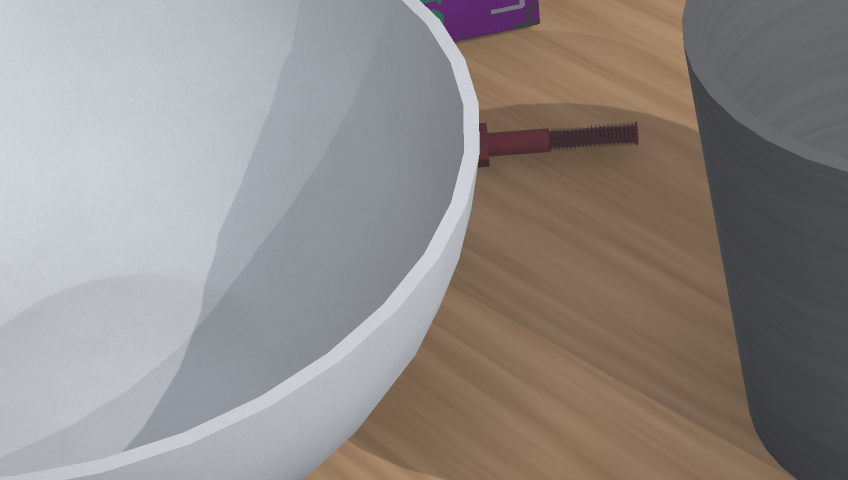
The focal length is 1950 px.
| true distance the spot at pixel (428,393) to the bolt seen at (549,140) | 80 mm |
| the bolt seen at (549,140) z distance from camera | 467 mm |
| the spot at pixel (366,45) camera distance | 425 mm |
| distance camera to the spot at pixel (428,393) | 418 mm |
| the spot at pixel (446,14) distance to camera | 499 mm |
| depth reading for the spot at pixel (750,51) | 373 mm |
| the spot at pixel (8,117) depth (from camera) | 454 mm |
